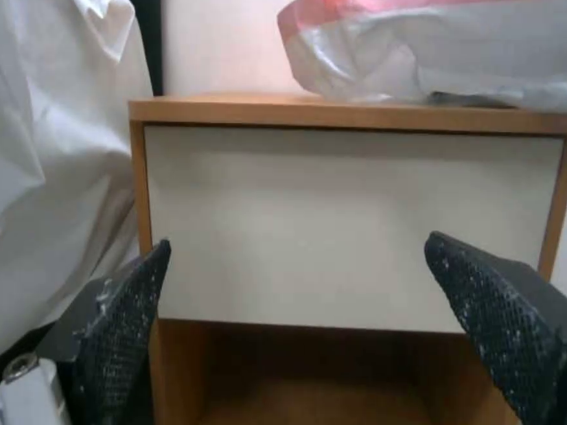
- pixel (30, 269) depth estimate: 23.8 centimetres
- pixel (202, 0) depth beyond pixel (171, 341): 18.2 centimetres
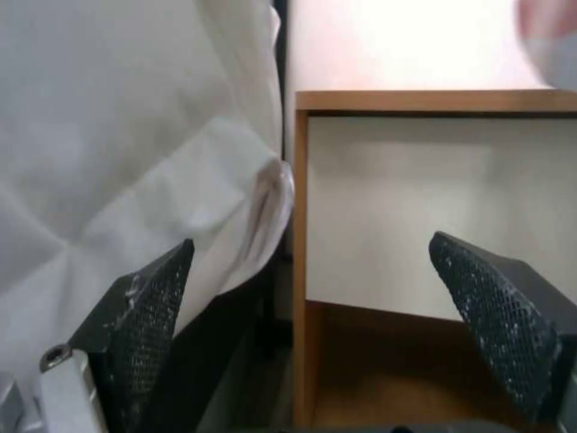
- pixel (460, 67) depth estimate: 51.4 centimetres
